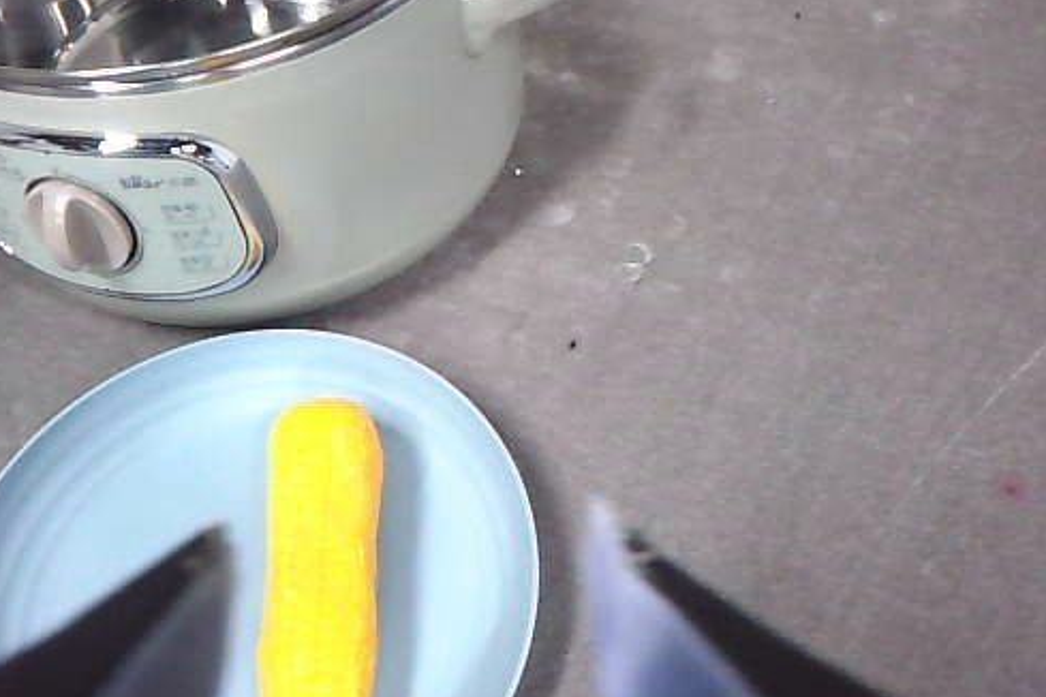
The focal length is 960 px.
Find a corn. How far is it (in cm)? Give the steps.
Location: (317, 646)
Opposite edges: (265, 601), (374, 605)
Apparent size = √((374 − 265)² + (605 − 601)²) = 109 px
Physical size ≈ 3.5 cm
Depth = focal length × physical size / apparent size = 960 × 3.5 / 109 = 30.8 cm
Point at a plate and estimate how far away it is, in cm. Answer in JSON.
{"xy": [155, 458], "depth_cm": 36.9}
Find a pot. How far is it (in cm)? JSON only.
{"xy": [217, 75], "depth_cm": 30.0}
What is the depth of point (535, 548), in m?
0.310
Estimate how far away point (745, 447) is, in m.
0.348
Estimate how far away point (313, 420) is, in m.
0.338
